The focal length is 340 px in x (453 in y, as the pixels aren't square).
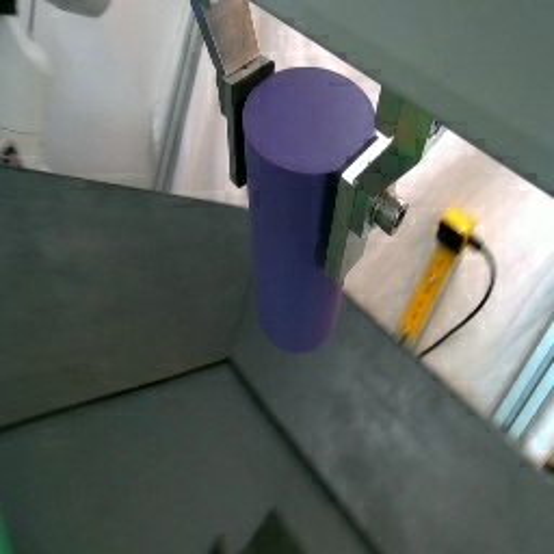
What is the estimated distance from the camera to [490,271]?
0.548 m

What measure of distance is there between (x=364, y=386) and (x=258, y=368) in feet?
0.554

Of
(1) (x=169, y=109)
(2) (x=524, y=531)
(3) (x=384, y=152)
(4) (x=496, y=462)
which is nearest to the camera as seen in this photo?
(3) (x=384, y=152)

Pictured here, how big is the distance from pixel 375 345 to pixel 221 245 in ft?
0.940

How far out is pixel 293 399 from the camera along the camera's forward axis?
1.725ft

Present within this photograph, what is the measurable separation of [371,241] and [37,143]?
579 mm

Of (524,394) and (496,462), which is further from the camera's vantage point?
(524,394)

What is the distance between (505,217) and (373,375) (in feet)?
0.920

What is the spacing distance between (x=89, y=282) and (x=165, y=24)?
0.739m

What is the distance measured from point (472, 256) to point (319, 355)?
0.942 ft

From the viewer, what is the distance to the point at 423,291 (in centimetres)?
56.9

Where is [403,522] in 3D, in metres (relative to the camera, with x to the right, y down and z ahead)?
(0.171, 0.235, 0.433)

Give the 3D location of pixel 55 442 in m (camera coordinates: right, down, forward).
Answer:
(-0.227, 0.129, 0.354)

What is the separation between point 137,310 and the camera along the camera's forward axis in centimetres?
45.9

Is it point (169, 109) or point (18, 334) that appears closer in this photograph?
point (18, 334)

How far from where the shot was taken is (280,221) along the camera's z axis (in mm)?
121

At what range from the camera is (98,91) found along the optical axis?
2.891 ft

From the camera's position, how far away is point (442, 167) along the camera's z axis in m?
0.570

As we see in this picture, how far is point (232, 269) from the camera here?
0.606 m

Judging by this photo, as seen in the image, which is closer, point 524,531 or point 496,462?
point 524,531

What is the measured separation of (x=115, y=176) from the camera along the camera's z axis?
99.1 cm

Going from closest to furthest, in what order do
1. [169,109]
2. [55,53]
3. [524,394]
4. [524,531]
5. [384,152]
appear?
[384,152], [524,531], [524,394], [55,53], [169,109]

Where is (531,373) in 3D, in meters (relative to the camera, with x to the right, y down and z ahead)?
(0.379, 0.102, 0.487)
